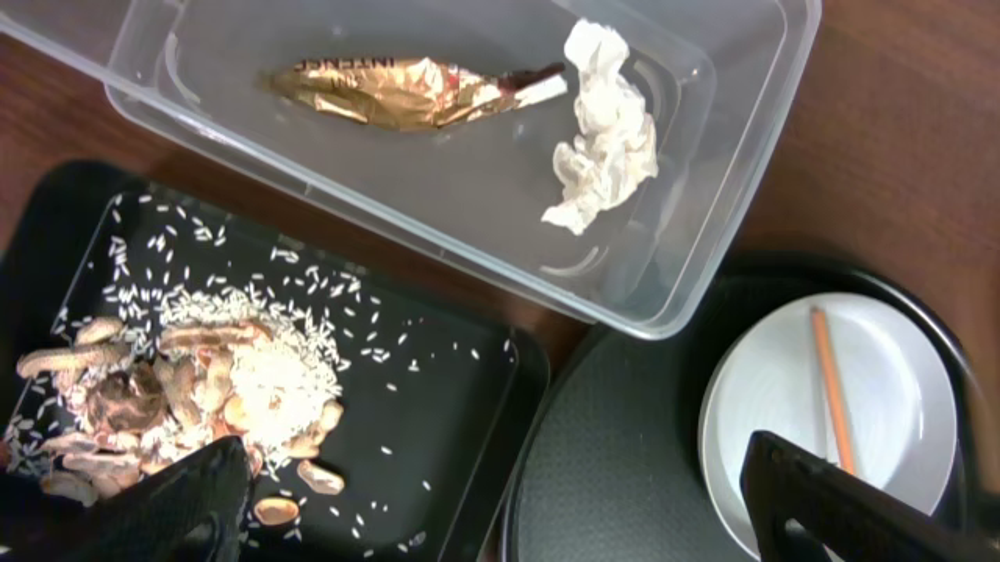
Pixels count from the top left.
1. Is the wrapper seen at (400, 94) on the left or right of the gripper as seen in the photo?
left
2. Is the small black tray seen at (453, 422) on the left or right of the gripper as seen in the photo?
left
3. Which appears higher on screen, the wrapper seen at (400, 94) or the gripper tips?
the wrapper seen at (400, 94)
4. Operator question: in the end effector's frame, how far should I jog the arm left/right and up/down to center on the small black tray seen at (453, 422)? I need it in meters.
left by 0.029 m, then down by 0.142 m
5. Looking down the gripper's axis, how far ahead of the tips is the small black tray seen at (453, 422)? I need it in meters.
0.171 m
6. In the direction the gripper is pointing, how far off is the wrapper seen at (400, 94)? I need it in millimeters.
224 mm
